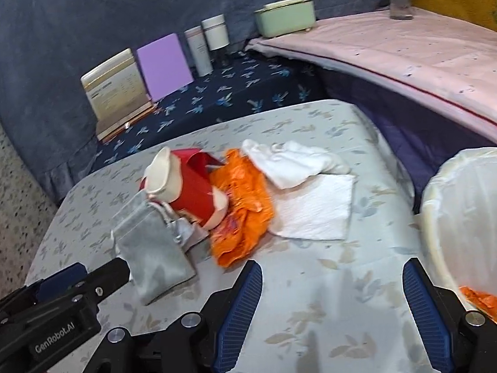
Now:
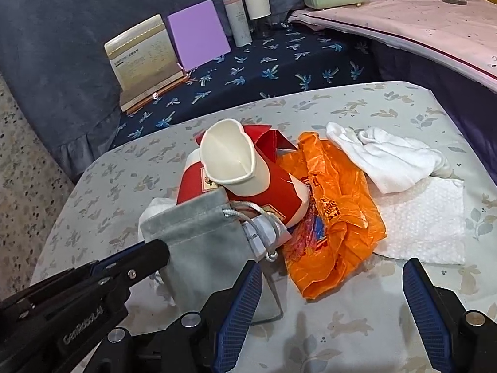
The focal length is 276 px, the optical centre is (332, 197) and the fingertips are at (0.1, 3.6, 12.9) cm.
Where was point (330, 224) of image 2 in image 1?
[235, 211]
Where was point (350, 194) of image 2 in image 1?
[254, 190]
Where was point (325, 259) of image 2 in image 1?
[237, 239]
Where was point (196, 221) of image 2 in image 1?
[135, 213]
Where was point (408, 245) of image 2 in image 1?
[299, 227]
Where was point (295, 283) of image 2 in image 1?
[216, 257]
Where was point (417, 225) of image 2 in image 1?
[310, 212]
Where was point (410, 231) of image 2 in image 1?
[303, 217]
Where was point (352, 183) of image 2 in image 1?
[258, 183]
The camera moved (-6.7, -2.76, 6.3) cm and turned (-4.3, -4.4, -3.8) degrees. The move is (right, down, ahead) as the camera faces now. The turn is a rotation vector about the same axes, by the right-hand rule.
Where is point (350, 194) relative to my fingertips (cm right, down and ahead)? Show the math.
Match in image 1: (254, 190)
Lens distortion: small
With the camera's turn undone = (254, 190) rotated by (4.3, 4.4, 3.8) degrees = (277, 165)
Parallax in x = 277 - 350 = -73 px
Pixels from centre = 277 - 332 = -55 px
Depth = (focal length × move right - pixels from centre × move ahead) / parallax = (276 × (-6.7) - (-55) × 6.3) / (-73) = (-1849.2 - (-346.5)) / (-73) = -1502.7 / (-73) = 20.6 cm
Right of the camera = (x - centre x) × depth / focal length = (350 - 332) × 20.6 / 276 = 1.3 cm
Down from the camera = (y - centre y) × depth / focal length = (194 - 197) × 20.6 / 276 = -0.2 cm
Offset = (right, down, depth) - fingertips = (1.3, -0.2, 20.6) - (0.1, 3.6, 12.9) = (1.2, -3.8, 7.7) cm
Between the fingers? no
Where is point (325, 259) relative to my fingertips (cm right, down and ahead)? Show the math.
Match in image 1: (237, 239)
Lens distortion: too large to triangulate
Estimated depth ≈ 18.6 cm
Right of the camera = (x - centre x) × depth / focal length = (325 - 332) × 18.6 / 276 = -0.5 cm
Down from the camera = (y - centre y) × depth / focal length = (259 - 197) × 18.6 / 276 = 4.2 cm
Offset = (right, down, depth) - fingertips = (-0.5, 4.2, 18.6) - (0.1, 3.6, 12.9) = (-0.6, 0.6, 5.7) cm
Between the fingers? no
